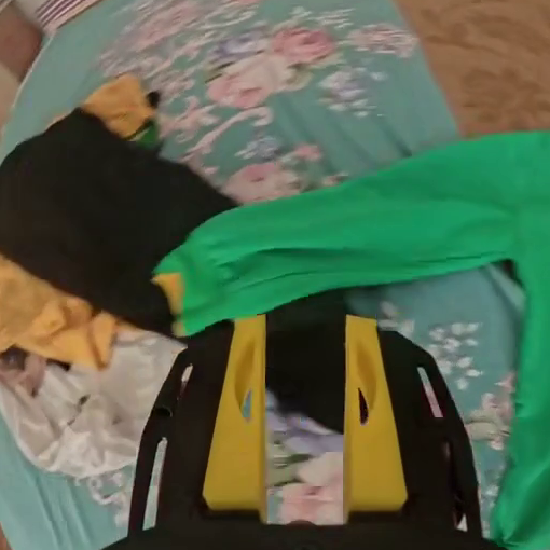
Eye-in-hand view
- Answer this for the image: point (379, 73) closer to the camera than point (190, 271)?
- no
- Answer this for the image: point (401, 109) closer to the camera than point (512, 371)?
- no
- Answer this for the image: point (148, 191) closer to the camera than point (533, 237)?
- no
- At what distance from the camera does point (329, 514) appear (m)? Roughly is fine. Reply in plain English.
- Point (329, 514) is at a depth of 0.32 meters.
